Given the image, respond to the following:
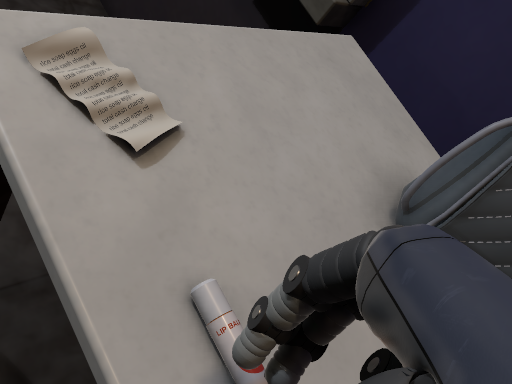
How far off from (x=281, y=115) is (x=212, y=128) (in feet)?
0.291

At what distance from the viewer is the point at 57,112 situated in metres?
0.314

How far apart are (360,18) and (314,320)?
0.639 m

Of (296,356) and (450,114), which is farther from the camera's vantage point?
(450,114)

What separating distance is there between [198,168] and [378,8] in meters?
0.487

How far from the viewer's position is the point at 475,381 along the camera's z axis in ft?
0.262

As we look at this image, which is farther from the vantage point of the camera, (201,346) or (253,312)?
(201,346)

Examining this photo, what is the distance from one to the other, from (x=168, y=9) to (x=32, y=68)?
0.772m

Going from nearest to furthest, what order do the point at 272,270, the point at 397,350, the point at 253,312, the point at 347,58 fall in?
1. the point at 397,350
2. the point at 253,312
3. the point at 272,270
4. the point at 347,58

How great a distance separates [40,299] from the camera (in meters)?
0.741

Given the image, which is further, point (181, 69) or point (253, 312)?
point (181, 69)

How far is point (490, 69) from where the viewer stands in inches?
24.61

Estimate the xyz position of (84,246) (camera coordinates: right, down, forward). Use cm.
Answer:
(-9.6, 3.0, 27.4)

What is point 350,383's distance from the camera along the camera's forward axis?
327 mm

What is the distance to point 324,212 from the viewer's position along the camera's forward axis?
0.411 m

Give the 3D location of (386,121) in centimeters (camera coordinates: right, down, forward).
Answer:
(15.1, -8.1, 56.6)

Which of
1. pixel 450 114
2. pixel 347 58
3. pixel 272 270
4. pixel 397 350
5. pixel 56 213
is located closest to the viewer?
pixel 397 350

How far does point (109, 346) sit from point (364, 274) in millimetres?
171

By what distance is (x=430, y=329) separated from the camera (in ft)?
0.317

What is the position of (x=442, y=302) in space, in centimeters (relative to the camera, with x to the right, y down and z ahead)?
(3.8, 2.2, 9.9)

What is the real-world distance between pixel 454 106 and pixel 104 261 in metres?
0.548

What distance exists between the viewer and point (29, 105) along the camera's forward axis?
0.305m

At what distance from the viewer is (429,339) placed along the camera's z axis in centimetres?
9.5
